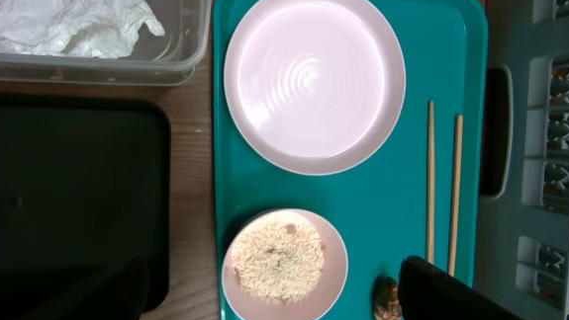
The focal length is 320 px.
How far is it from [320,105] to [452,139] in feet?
0.56

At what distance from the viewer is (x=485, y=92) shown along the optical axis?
0.38m

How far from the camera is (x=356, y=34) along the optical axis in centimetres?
33.0

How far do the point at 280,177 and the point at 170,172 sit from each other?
0.357 feet

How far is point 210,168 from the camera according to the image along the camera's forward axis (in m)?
0.32

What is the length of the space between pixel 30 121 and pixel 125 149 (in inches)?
3.15

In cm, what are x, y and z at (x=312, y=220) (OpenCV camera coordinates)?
(2.8, 6.2, 32.9)

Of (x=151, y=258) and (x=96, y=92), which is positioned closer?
(x=96, y=92)

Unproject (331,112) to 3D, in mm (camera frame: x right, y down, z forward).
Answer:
(49, -50, 335)

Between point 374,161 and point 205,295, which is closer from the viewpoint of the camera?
point 205,295

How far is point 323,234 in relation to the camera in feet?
1.09

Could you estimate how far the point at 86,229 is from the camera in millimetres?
290

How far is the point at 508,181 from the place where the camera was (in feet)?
1.21

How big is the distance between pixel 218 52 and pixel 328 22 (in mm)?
115

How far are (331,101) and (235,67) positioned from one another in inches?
4.12

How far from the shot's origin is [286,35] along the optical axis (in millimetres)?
313

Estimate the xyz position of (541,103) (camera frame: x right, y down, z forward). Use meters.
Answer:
(0.264, -0.058, 0.333)

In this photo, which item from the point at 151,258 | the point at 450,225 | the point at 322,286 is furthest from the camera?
the point at 450,225

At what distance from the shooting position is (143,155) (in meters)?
0.30

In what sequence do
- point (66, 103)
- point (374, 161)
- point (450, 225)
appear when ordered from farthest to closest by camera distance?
point (450, 225)
point (374, 161)
point (66, 103)

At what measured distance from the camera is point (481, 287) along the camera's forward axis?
41.0 centimetres

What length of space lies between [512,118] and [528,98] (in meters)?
0.03

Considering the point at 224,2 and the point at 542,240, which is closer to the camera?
the point at 224,2
